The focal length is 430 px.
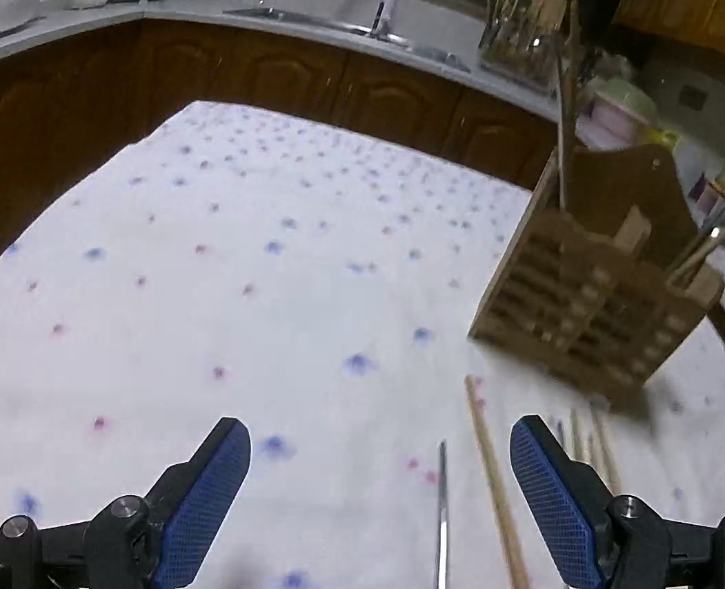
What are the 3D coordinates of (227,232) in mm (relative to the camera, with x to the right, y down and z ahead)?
(-105, -49, 318)

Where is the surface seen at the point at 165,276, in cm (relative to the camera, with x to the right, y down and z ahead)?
(-13.1, -1.3, 26.3)

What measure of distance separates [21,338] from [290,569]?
0.197m

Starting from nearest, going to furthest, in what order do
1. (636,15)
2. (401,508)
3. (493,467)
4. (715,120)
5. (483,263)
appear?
1. (401,508)
2. (493,467)
3. (483,263)
4. (715,120)
5. (636,15)

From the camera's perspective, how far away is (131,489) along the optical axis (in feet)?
0.518

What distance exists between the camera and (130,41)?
3.354 feet

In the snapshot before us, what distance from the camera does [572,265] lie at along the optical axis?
0.245 metres

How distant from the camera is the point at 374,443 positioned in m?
0.216

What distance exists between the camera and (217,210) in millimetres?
337

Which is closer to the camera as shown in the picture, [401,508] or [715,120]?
[401,508]

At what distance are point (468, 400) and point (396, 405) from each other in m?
0.050

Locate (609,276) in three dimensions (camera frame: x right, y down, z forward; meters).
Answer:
(0.156, -0.012, 0.237)

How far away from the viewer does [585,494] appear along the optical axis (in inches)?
2.87

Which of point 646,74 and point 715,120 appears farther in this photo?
point 646,74

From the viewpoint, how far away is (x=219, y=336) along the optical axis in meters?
0.240

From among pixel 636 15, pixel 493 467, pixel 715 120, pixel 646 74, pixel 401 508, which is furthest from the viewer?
pixel 646 74

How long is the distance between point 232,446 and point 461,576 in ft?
0.467

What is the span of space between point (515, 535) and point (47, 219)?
38.7cm

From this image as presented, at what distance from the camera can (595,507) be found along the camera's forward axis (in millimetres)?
68

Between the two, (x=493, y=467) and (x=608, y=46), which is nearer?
(x=493, y=467)

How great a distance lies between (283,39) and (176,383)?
3.869 feet

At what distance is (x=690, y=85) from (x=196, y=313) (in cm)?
189.2

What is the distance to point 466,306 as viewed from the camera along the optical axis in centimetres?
33.1
